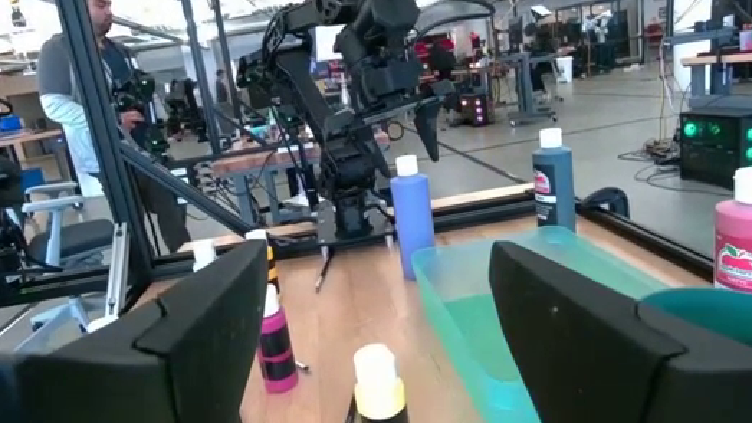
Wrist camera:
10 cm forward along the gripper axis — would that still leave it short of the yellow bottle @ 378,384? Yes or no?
Yes.
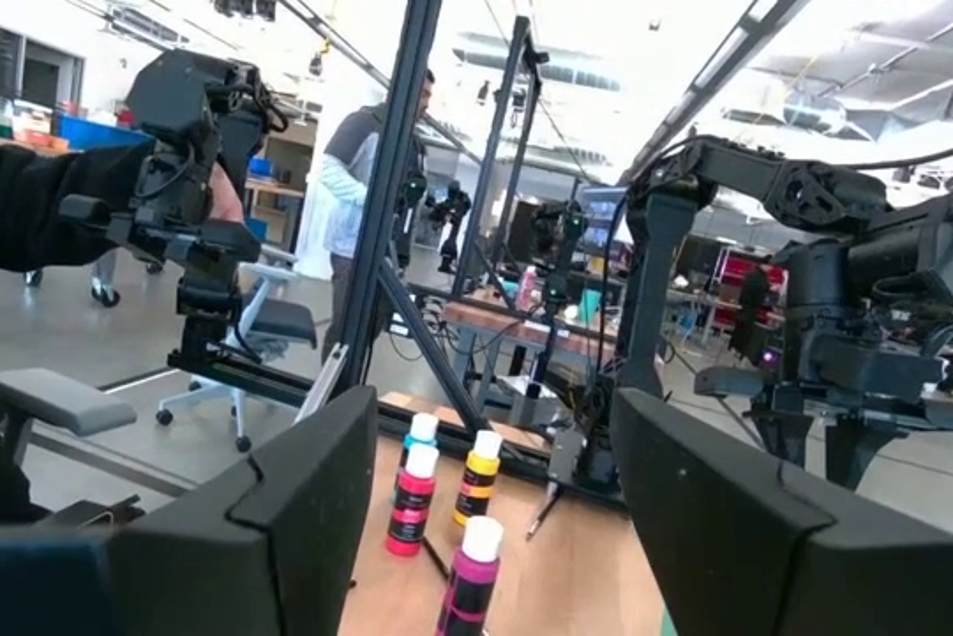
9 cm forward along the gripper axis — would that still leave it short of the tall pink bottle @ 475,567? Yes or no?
Yes.
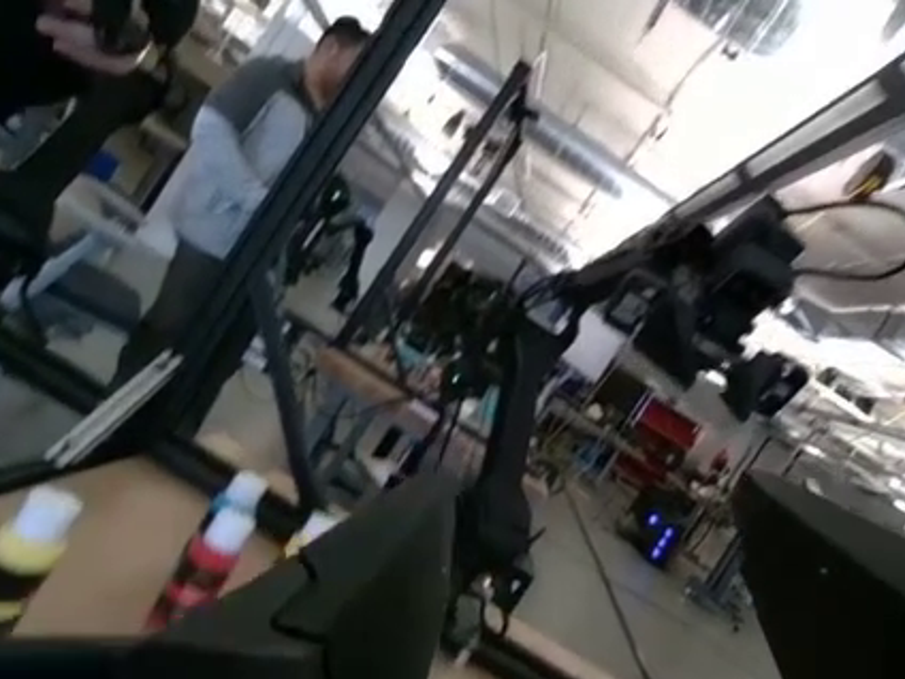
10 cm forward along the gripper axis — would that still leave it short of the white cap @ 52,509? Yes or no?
Yes.
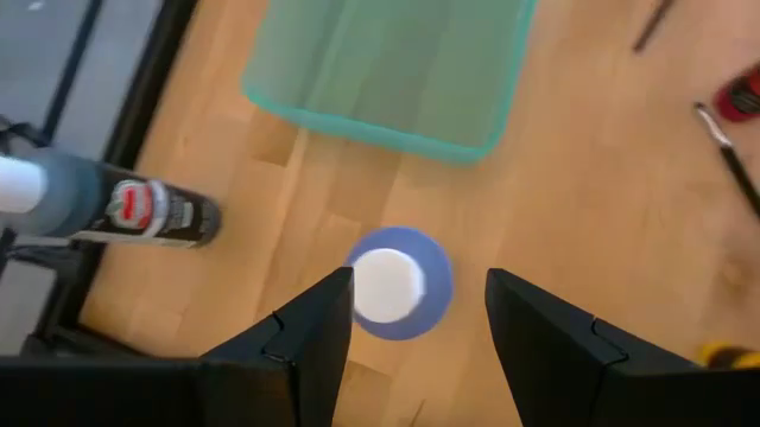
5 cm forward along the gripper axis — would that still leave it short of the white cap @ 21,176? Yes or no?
Yes.
